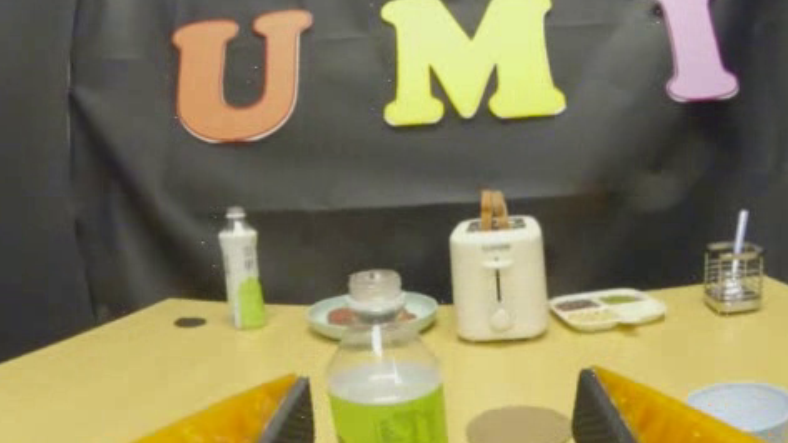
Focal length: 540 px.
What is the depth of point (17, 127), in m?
0.837
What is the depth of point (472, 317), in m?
0.682
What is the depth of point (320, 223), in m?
0.981
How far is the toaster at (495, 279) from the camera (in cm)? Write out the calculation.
Real size ≈ 12.2 cm
Endpoints: (451, 283), (544, 275)
Size in the image = sqrt((544 - 451)^2 + (283 - 275)^2) = 93 px
Depth = focal length * real size / size in the image = 540 * 12.2 / 93 = 70.8 cm
